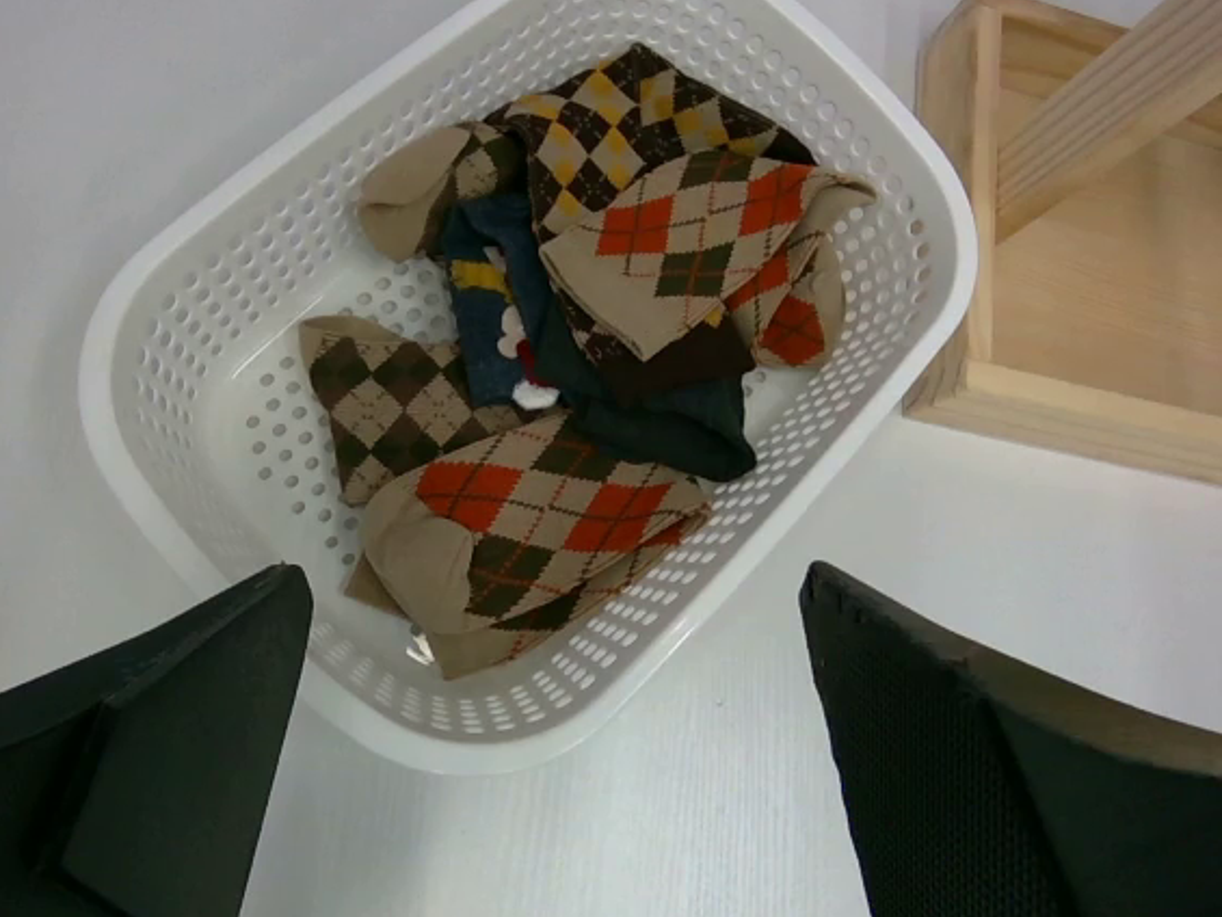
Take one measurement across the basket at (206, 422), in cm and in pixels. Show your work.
Actual size ≈ 24.3 cm
Edge pixels: (316, 115), (761, 560)
Size in pixels = √((761 − 316)² + (560 − 115)²) = 629 px
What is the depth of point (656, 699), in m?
0.387
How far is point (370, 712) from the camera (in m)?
0.282
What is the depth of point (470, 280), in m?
0.378
